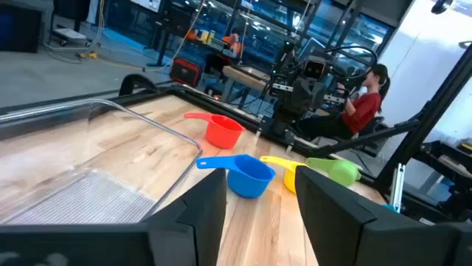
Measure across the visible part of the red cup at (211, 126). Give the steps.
True size ≈ 6.4 cm
Edge pixels: (205, 137), (218, 115)
Size in pixels = √((218 − 205)² + (137 − 115)²) = 26 px
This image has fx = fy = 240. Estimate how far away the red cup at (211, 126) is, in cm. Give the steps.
Distance = focal length × true size / size in pixels = 240 × 6.4 / 26 = 59.1 cm
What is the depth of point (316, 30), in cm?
400.5
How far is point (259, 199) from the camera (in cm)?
43.5
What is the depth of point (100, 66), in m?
3.38
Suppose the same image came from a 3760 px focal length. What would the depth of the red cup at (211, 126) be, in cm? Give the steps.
Distance = focal length × true size / size in pixels = 3760 × 6.4 / 26 = 925.5 cm
